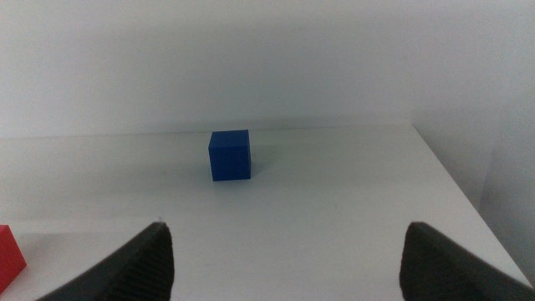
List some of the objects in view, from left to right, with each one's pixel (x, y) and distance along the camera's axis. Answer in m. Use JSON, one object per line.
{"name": "red cube", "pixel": [12, 262], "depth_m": 0.357}
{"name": "blue cube", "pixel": [229, 151], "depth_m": 0.486}

